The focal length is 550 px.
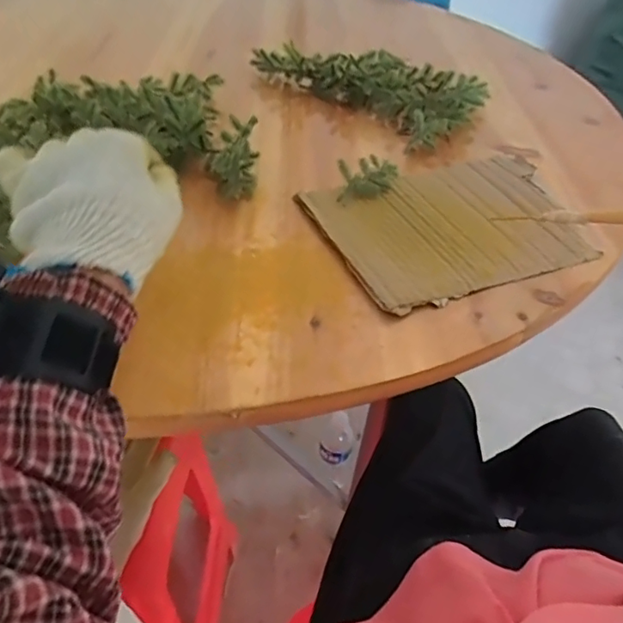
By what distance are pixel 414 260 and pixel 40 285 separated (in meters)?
0.29

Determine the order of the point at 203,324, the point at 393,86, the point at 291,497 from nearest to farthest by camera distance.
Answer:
the point at 203,324, the point at 393,86, the point at 291,497

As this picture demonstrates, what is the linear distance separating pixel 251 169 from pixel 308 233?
0.11 meters

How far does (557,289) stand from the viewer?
1.457 ft

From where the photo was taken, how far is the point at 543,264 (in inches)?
18.17

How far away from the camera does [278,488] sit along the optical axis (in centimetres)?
110.6

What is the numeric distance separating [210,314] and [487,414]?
106.9 centimetres

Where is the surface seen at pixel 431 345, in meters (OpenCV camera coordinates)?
(0.087, 0.025, 0.390)

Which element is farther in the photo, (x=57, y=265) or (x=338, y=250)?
(x=338, y=250)

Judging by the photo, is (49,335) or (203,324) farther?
(203,324)

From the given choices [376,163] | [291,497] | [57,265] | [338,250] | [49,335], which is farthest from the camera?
[291,497]

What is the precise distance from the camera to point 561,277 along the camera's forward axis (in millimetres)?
456

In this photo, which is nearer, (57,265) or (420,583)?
(57,265)

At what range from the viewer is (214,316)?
1.289ft

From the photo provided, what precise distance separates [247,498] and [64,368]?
3.047ft

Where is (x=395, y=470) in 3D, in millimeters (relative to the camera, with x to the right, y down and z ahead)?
(78, 147, 499)

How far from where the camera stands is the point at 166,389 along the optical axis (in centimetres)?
33.7

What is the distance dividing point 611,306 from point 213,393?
1625 millimetres

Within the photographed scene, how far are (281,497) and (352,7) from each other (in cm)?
100.9

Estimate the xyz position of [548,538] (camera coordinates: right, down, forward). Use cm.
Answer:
(20.5, 19.6, 46.2)

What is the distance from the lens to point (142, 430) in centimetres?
32.8

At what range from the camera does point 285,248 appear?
18.03 inches

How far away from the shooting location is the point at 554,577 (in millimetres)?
345
